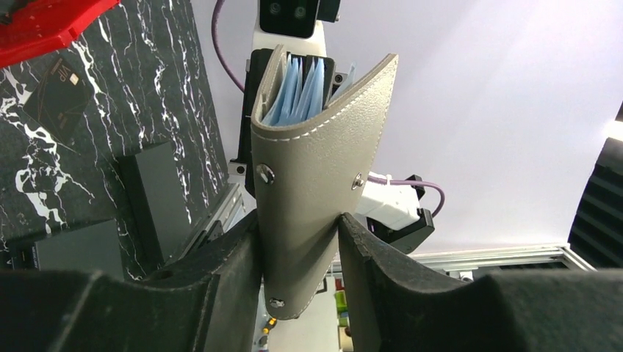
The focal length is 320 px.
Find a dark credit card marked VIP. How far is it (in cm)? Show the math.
Location: (61, 95)
Opposite edges: (37, 84), (82, 112)
Size in pixels = sqrt((82 - 37)^2 + (112 - 84)^2) = 53 px
Real size: about 5.2 cm
Distance from the camera = focal length * real size / size in pixels = 320 * 5.2 / 53 = 31.4 cm
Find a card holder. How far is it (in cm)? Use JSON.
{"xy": [312, 154], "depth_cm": 10.3}
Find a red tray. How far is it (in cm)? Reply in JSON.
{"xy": [51, 22], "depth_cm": 26.0}
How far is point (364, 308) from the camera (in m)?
0.08
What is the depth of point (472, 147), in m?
0.80
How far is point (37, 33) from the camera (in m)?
0.24
